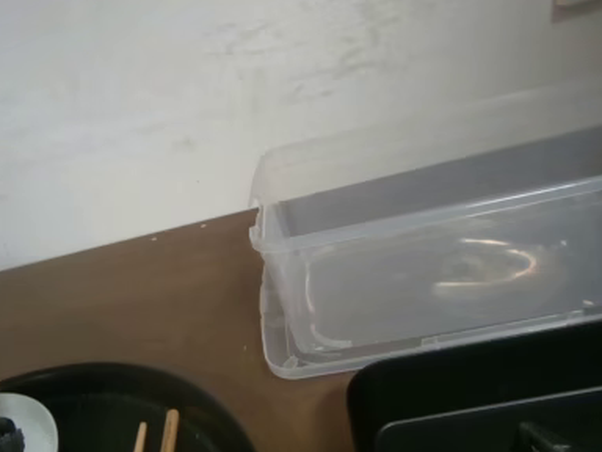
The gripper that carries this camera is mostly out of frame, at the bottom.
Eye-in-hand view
Distance, please: fingertips to the round black tray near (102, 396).
(a) 63 cm
(b) 32 cm
(c) 45 cm
b
